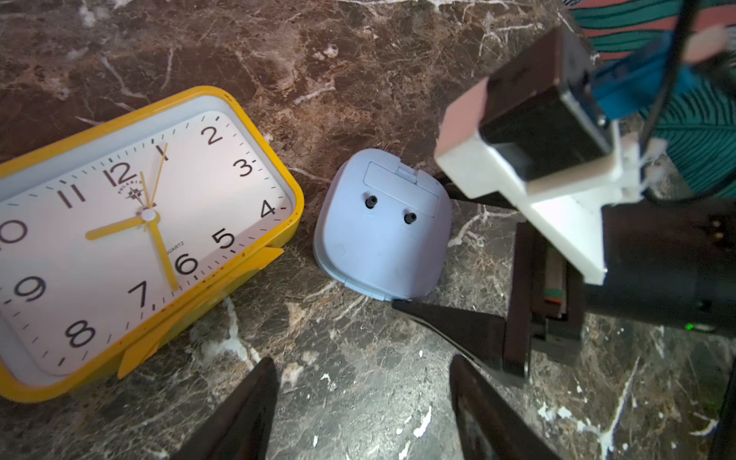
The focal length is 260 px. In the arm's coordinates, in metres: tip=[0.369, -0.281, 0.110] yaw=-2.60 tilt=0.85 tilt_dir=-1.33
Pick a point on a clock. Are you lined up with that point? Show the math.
Clock: at (146, 238)
Spot straight below the gripper: (318, 345)
Gap right in the image ≈ -0.099 m
Gap up in the image ≈ 0.054 m
Image right, in the arm's axes = (cos(yaw), sin(yaw)) = (cos(-2.60), sin(-2.60)) = (-0.857, -0.516)
Image up, in the arm's axes = (-sin(yaw), cos(yaw)) = (0.516, -0.857)
Move = gap right × image right + gap up × image up = -0.099 × (-0.857, -0.516) + 0.054 × (0.516, -0.857) = (0.113, 0.005) m
New position = tip + move = (0.369, -0.281) + (0.113, 0.005) = (0.482, -0.276) m
Length of the move = √(0.113² + 0.005²) = 0.113 m
Lined up (within 0.02 m)? 0.113 ≥ 0.02, so no
